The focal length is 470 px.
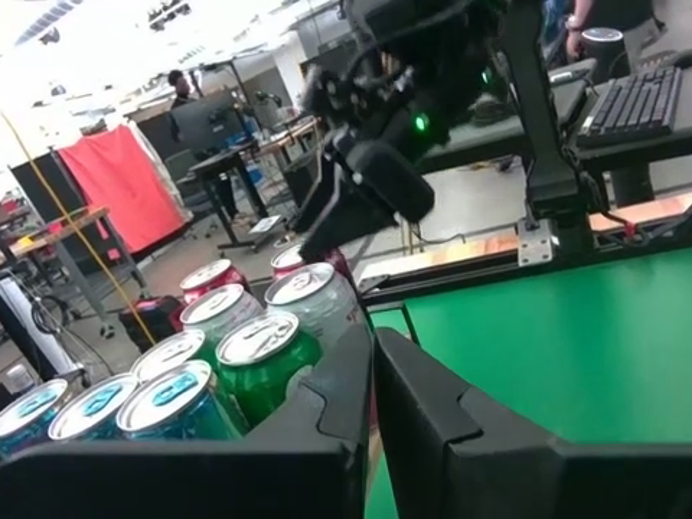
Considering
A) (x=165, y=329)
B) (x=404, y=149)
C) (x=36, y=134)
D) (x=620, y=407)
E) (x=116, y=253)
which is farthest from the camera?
(x=36, y=134)

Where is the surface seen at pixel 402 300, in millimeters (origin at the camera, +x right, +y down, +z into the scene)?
(99, 73, 829)

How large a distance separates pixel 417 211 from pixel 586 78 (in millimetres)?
1127

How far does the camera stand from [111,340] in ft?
11.87

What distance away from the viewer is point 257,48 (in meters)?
5.34

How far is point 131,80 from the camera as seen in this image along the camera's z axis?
5082 mm

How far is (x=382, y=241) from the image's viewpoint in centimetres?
349.1

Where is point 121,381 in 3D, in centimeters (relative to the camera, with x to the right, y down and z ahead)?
(-13.2, 7.2, 26.7)

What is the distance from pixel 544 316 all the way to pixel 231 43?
18.115 ft

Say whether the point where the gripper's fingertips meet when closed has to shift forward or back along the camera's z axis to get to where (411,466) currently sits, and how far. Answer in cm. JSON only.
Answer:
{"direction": "back", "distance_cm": 3.6}

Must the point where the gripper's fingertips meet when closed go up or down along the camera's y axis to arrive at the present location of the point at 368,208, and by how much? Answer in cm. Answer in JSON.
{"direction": "up", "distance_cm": 5.6}

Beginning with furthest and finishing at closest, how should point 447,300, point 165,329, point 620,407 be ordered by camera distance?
point 165,329
point 447,300
point 620,407

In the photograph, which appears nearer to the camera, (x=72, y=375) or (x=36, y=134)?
(x=72, y=375)

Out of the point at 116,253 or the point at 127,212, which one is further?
the point at 127,212

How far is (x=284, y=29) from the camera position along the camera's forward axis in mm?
5339

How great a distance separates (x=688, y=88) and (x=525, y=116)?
679mm

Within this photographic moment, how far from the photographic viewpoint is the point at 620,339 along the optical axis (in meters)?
0.55

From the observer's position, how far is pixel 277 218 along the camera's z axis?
4.46 metres

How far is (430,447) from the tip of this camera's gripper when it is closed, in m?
0.05

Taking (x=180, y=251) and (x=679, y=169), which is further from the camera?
(x=180, y=251)

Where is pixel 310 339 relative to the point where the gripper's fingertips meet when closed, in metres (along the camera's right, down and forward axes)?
(-0.027, 0.028, 0.169)

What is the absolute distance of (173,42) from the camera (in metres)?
5.12

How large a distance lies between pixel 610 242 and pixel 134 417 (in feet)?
2.32

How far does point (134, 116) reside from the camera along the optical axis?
17.141ft

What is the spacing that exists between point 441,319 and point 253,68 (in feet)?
17.46

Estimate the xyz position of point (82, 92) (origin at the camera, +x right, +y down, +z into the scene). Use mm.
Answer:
(-2874, -1817, 4965)

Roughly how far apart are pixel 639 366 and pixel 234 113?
4167 mm
